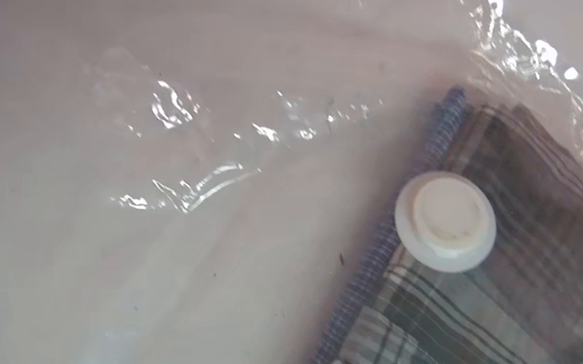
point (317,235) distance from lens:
28.0 centimeters
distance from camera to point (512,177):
29.3 centimeters
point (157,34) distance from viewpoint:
28.0 centimeters
